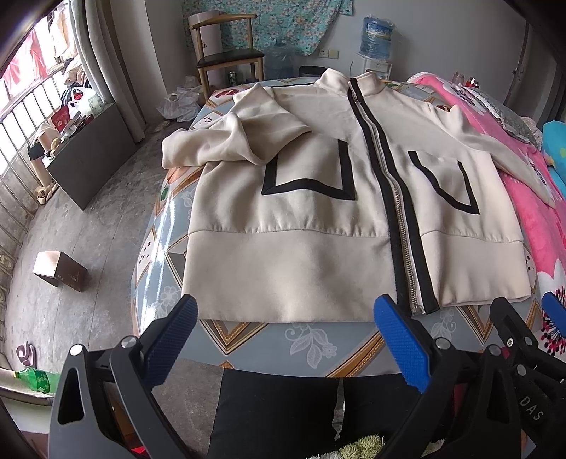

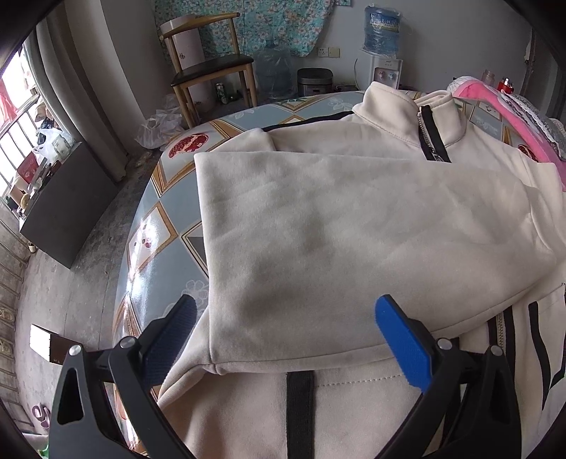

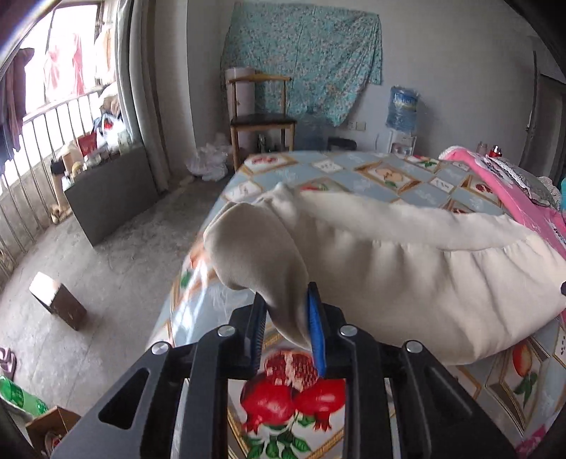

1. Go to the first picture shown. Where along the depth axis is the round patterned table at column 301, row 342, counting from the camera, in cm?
18.0
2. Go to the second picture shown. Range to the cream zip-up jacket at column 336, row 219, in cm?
15.5
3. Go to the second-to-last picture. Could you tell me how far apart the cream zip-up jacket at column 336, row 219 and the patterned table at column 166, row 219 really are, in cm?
16.1
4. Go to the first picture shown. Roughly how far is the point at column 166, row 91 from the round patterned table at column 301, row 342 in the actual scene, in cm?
172.9
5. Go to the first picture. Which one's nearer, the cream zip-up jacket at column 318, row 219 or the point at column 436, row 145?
cream zip-up jacket at column 318, row 219
